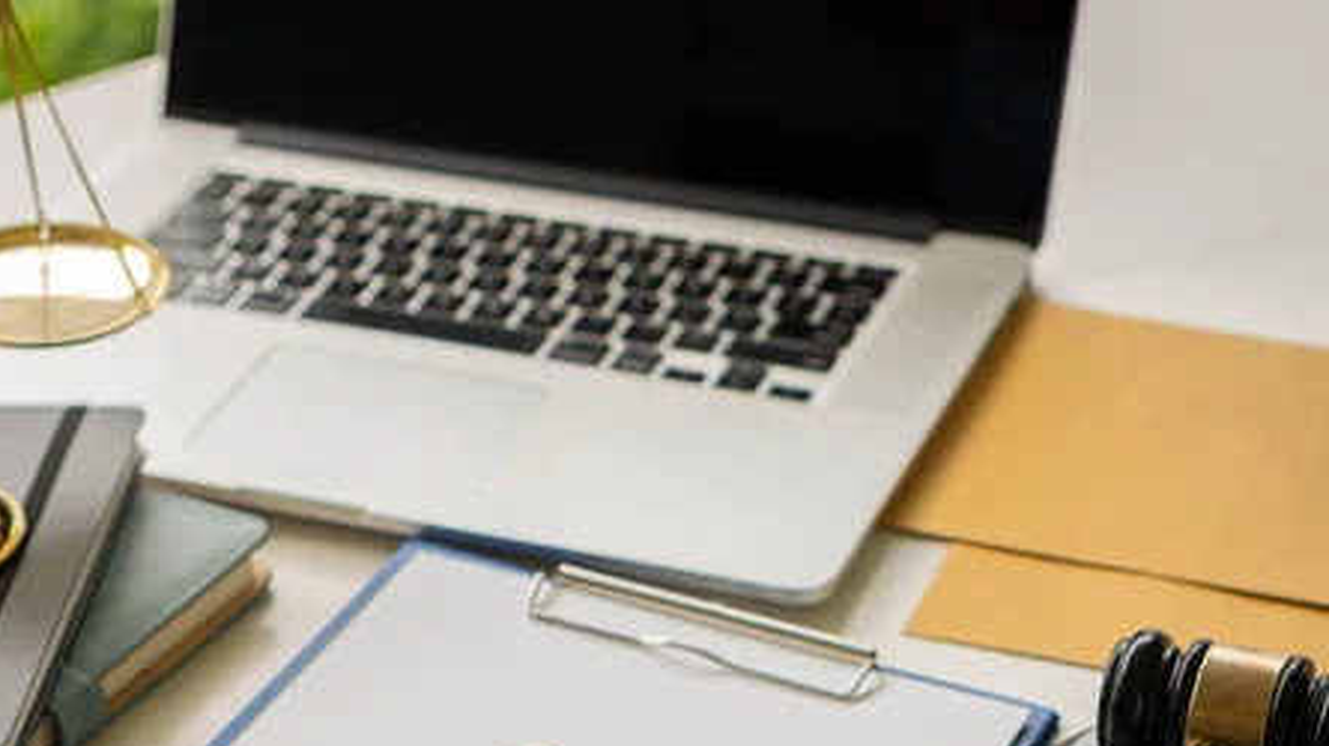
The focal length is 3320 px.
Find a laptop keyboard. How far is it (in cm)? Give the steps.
Location: (524, 281)
Edges: (159, 234), (858, 329)
Span in pixels = √((858 - 159)² + (329 - 234)²) = 705 px
Physical span ≈ 27.8 cm
Distance from the camera = focal length × physical span / span in pixels = 3320 × 27.8 / 705 = 130.9 cm
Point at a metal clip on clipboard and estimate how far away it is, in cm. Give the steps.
Location: (703, 616)
Edges: (533, 586), (873, 672)
Span in pixels = √((873 - 533)² + (672 - 586)²) = 351 px
Physical span ≈ 11.8 cm
Distance from the camera = focal length × physical span / span in pixels = 3320 × 11.8 / 351 = 111.6 cm
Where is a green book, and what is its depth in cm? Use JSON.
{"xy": [91, 687], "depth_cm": 107.6}
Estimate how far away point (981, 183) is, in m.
1.32
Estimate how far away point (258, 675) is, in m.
1.12
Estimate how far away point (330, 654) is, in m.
1.11
